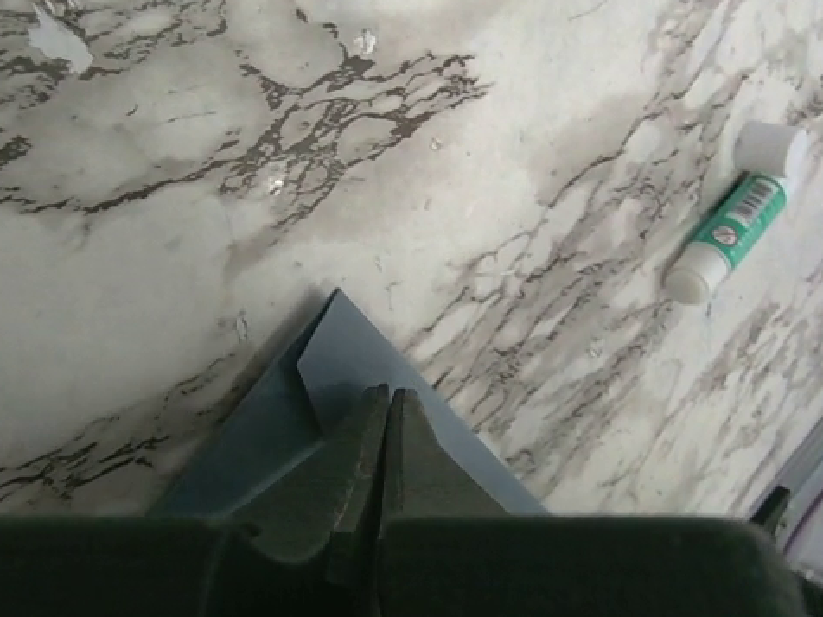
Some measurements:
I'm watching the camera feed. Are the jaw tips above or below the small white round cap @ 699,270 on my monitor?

Below.

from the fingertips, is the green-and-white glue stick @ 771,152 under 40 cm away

Yep.

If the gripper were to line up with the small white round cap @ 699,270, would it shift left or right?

Right.

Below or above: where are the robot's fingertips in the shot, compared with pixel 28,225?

Below.

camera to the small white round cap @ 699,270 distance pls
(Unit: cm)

25.2 cm.

